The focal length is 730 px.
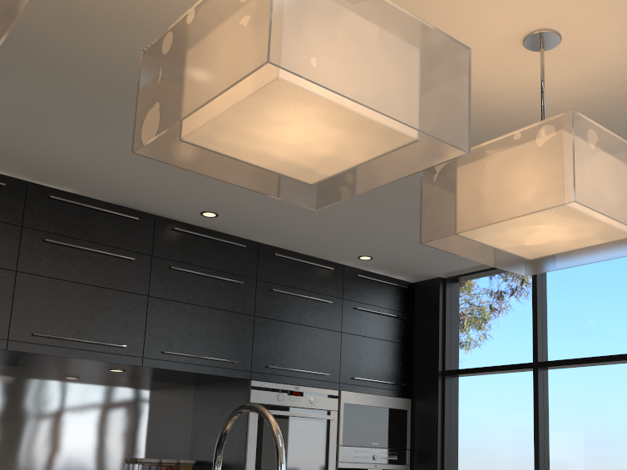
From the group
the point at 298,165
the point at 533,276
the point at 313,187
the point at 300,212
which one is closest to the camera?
the point at 298,165

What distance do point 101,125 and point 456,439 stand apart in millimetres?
3218

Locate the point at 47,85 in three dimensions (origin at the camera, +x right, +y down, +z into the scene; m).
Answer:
(-1.01, -0.56, 2.92)

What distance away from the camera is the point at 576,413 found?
4.33 m

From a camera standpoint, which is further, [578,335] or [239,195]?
[578,335]

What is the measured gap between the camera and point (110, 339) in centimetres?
396

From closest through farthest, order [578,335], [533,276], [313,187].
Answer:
1. [313,187]
2. [578,335]
3. [533,276]

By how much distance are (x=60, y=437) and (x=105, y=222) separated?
1.36 meters

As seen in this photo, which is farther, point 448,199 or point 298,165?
point 448,199

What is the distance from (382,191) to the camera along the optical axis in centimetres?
380

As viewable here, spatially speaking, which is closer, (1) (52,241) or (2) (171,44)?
(2) (171,44)

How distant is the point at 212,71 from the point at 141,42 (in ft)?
4.02

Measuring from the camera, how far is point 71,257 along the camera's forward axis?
393cm

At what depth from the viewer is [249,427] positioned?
172 inches

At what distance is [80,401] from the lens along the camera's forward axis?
4468mm

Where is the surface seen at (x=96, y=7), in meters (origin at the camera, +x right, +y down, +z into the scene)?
(-0.68, -0.71, 2.42)

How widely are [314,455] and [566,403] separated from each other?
162cm

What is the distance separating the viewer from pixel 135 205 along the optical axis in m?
4.20

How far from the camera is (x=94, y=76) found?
2.84 m

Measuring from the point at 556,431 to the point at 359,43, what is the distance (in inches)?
143

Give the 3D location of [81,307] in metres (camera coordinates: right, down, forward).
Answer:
(-1.23, 0.38, 3.90)

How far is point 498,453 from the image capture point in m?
4.70

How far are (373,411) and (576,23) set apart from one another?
10.8 ft
